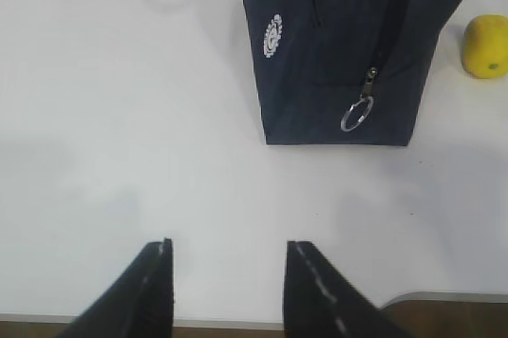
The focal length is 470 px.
(1) How much up or down, in tool terms, separates the jaws' aim from the lemon seen at [489, 42]?
Solution: Up by 1.3 centimetres
(2) Horizontal and vertical move so the jaws point at the zipper seen at [396, 10]?
Solution: Right by 11.6 centimetres, then up by 5.1 centimetres
(3) hand lined up w/ the bag seen at [348, 15] to within 4.3 centimetres? (yes/no)
Solution: No
(4) In the wrist view, how should the gripper be shifted to sit in line with the small white logo seen at [275, 28]?
Solution: Right by 4.4 centimetres, then up by 3.1 centimetres
(5) What lateral offset separates the lemon seen at [489, 42] from the gripper's fingertips?
Solution: Right by 25.1 centimetres
(6) Going 60 centimetres along the direction the fingers point: short of the lemon seen at [489, 42] still? (yes/no)
Solution: No
(7) How far from the camera would you say the zipper seen at [396, 10] is?
Solution: 32.2 centimetres
(8) Along the approach direction, how far must the gripper still advance to reach the small white logo seen at [275, 28]?
Solution: 32.3 centimetres
